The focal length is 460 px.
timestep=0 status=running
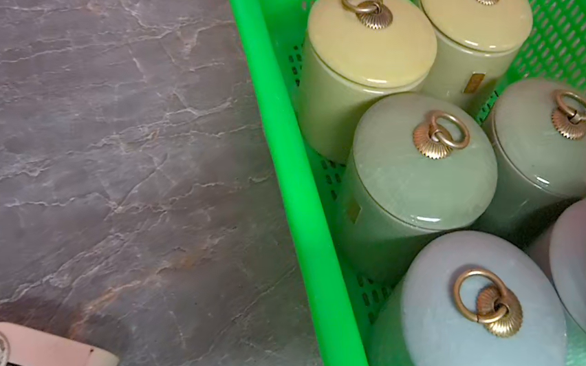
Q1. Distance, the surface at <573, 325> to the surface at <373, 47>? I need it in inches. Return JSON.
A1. {"estimate_in": 6.9}

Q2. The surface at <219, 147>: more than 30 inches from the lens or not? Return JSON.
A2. {"estimate": false}

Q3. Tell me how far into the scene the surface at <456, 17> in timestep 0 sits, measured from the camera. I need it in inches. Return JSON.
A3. {"estimate_in": 11.3}

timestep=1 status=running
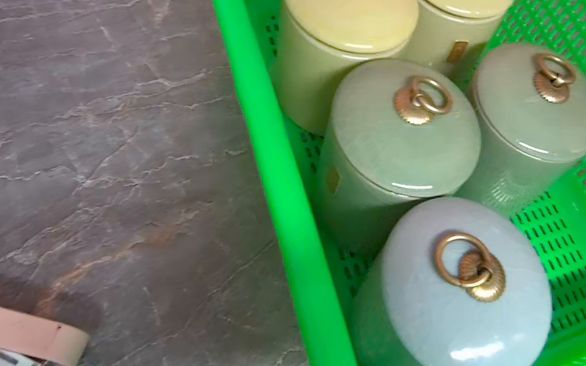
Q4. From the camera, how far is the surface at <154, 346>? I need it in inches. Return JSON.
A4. {"estimate_in": 10.4}

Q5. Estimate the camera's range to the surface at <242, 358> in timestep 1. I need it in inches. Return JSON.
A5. {"estimate_in": 10.3}

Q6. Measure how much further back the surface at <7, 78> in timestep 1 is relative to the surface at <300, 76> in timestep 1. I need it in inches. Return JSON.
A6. {"estimate_in": 1.8}

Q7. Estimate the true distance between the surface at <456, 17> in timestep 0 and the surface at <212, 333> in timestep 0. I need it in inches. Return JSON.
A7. {"estimate_in": 9.3}

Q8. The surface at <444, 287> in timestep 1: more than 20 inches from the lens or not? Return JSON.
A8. {"estimate": false}

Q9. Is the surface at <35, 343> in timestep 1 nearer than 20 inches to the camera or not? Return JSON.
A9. {"estimate": true}

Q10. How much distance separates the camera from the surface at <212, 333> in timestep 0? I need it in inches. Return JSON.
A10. {"estimate_in": 11.0}

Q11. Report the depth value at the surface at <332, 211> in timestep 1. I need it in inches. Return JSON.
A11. {"estimate_in": 10.6}

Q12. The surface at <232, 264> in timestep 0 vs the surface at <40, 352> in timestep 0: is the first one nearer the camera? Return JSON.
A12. {"estimate": false}

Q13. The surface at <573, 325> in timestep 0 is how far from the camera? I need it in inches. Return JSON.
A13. {"estimate_in": 8.1}

